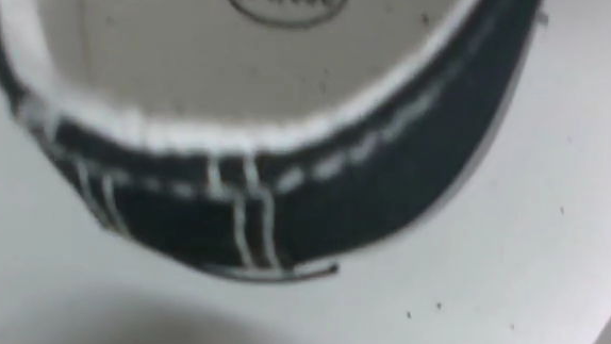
Report the depth value at the surface at x=378, y=304.
1. 0.051 m
2. 0.221 m
3. 0.459 m
4. 0.106 m
2
Camera-to-surface at x=608, y=289 range?
1. 0.218 m
2. 0.150 m
1
dist the surface at x=271, y=329 to the surface at x=491, y=179?
1. 0.061 m
2. 0.034 m
3. 0.019 m
1
How far from the camera would you say the surface at x=54, y=183 is?
1. 0.228 m
2. 1.027 m
3. 0.484 m
1
Based on this photo, what's the distance between the surface at x=54, y=183 and the surface at x=378, y=304?
1. 0.143 m
2. 0.082 m
2
Let me know the depth of the surface at x=491, y=179.
1. 0.335 m
2. 0.767 m
3. 0.222 m
4. 0.507 m
3
